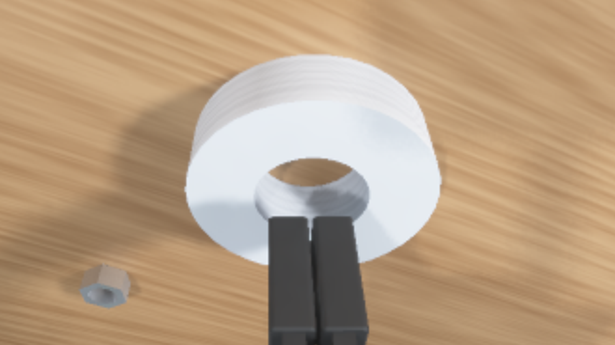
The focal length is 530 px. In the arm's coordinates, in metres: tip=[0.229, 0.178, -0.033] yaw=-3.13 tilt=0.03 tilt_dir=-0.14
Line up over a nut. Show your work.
Nut: at (105, 280)
Going straight down, the gripper lands at: (305, 153)
Error right in the image: about -0.073 m
Error up in the image: about -0.061 m
Image right, in the arm's axes = (cos(yaw), sin(yaw)) = (cos(-3.13), sin(-3.13)) = (-1.000, -0.012)
Image up, in the arm's axes = (-sin(yaw), cos(yaw)) = (0.012, -1.000)
Move = error right * image right + error up * image up = -0.073 * (-1.000, -0.012) + (-0.061) * (0.012, -1.000) = (0.072, 0.062) m
Goal = tip + move = (0.229, 0.178) + (0.072, 0.062) = (0.301, 0.240) m
Distance to move = sqrt(0.072^2 + 0.062^2) = 0.095 m
Already lined up (within 0.02 m)? 0.095 >= 0.02, so no
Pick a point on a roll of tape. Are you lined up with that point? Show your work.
Roll of tape: at (312, 125)
Going straight down, the gripper lands at: (305, 153)
Error right in the image: about -0.001 m
Error up in the image: about 0.028 m
Image right, in the arm's axes = (cos(yaw), sin(yaw)) = (cos(-3.13), sin(-3.13)) = (-1.000, -0.012)
Image up, in the arm's axes = (-sin(yaw), cos(yaw)) = (0.012, -1.000)
Move = error right * image right + error up * image up = -0.001 * (-1.000, -0.012) + 0.028 * (0.012, -1.000) = (0.001, -0.028) m
Goal = tip + move = (0.229, 0.178) + (0.001, -0.028) = (0.230, 0.150) m
Distance to move = sqrt(0.001^2 + (-0.028)^2) = 0.028 m
Lined up (within 0.02 m)? 0.028 >= 0.02, so no
